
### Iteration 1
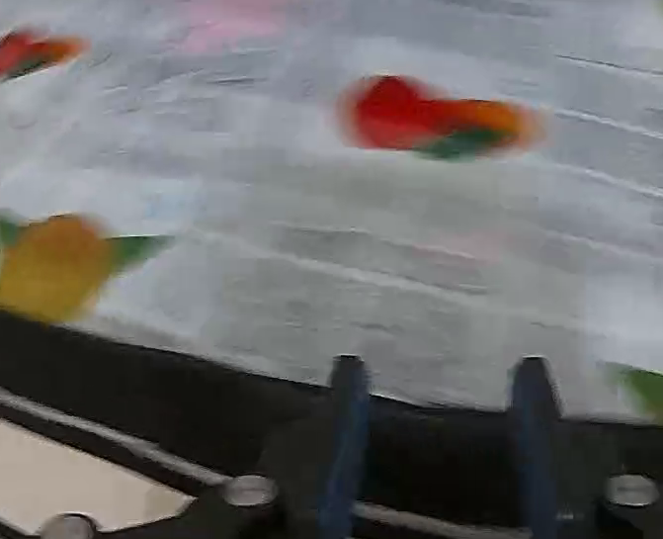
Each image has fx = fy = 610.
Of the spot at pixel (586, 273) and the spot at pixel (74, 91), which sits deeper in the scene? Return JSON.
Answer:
{"estimate": "spot at pixel (74, 91)"}

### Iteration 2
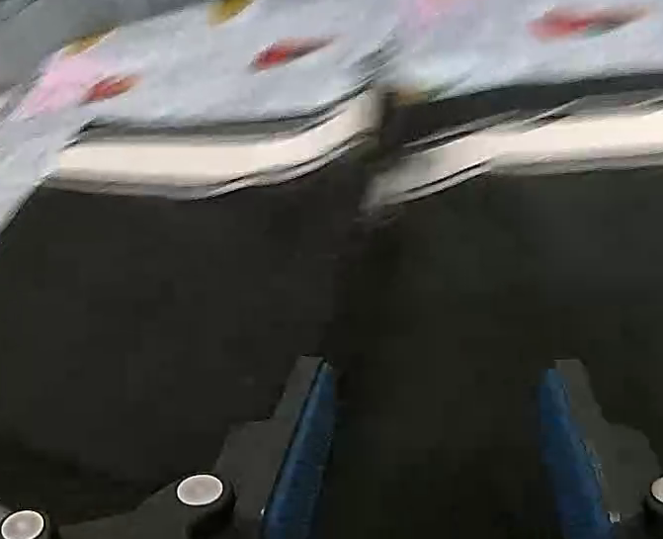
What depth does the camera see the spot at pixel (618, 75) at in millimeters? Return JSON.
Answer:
{"estimate_mm": 273}

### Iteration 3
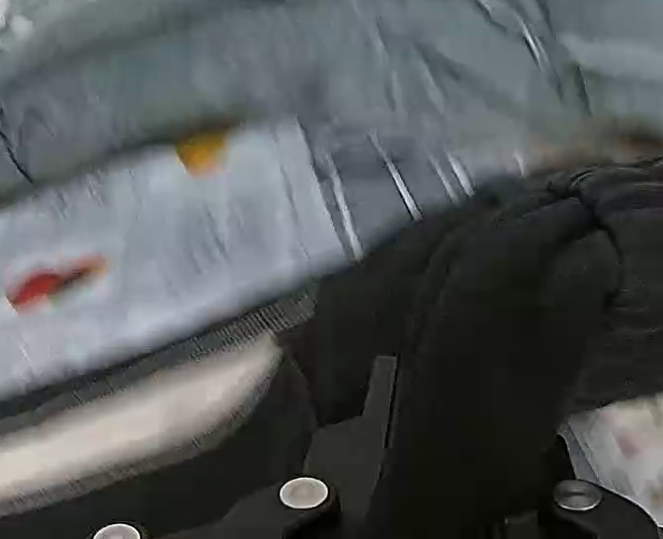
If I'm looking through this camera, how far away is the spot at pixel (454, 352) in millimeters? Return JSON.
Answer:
{"estimate_mm": 89}
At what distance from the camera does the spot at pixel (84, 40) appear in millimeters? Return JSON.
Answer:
{"estimate_mm": 430}
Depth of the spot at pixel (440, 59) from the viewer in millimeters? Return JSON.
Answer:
{"estimate_mm": 432}

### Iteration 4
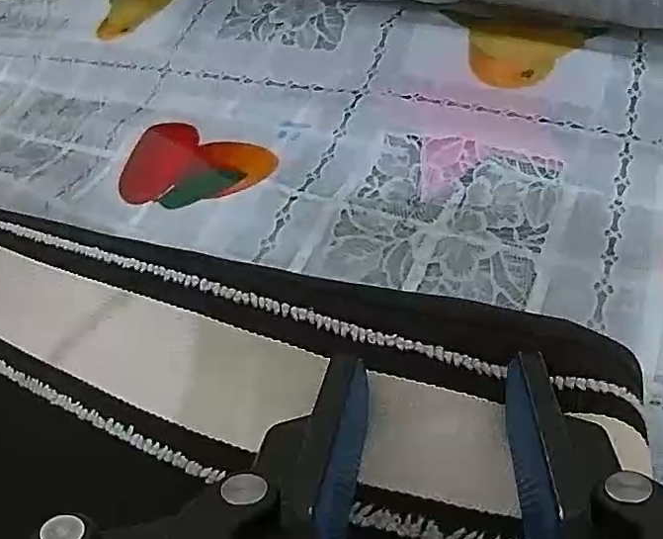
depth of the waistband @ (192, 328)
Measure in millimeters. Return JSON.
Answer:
{"estimate_mm": 153}
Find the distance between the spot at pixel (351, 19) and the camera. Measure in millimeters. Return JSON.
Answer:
{"estimate_mm": 293}
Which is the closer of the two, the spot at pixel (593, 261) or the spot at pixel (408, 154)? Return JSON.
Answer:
{"estimate": "spot at pixel (593, 261)"}
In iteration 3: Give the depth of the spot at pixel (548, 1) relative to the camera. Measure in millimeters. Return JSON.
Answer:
{"estimate_mm": 397}
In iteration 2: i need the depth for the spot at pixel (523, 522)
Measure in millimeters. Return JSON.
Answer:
{"estimate_mm": 154}
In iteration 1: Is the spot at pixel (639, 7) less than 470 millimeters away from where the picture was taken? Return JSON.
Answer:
{"estimate": true}
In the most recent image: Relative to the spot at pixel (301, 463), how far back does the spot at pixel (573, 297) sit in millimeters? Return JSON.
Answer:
{"estimate_mm": 96}
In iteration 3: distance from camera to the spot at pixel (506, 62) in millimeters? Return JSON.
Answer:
{"estimate_mm": 414}
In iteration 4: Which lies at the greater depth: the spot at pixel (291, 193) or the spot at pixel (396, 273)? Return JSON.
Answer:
{"estimate": "spot at pixel (291, 193)"}
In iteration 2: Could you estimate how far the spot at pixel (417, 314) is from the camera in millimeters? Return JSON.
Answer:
{"estimate_mm": 217}
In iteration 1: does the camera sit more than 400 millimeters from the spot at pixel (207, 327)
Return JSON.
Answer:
{"estimate": false}
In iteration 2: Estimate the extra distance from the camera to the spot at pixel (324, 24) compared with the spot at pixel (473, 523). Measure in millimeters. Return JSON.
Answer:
{"estimate_mm": 367}
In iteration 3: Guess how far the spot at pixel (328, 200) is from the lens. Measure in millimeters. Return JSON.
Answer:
{"estimate_mm": 421}
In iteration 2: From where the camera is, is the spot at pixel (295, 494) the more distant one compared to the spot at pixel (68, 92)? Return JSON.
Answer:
{"estimate": false}
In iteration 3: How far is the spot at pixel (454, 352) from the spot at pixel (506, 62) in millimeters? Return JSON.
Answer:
{"estimate_mm": 379}
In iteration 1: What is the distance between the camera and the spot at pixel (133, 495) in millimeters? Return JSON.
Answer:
{"estimate_mm": 145}
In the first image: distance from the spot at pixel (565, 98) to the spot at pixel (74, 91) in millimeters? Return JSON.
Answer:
{"estimate_mm": 242}
